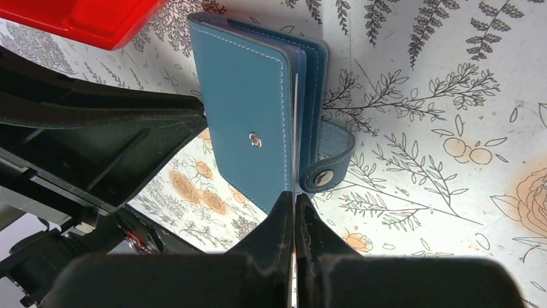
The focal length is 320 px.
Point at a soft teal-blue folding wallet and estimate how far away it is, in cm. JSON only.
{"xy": [247, 68], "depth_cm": 13.8}
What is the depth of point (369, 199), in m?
0.182
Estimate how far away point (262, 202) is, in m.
0.185
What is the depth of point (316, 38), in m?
0.142
